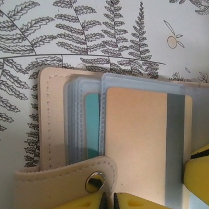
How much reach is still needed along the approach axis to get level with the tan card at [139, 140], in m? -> roughly 0.02 m
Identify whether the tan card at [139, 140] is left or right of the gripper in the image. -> right
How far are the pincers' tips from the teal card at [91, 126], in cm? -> roughly 3 cm
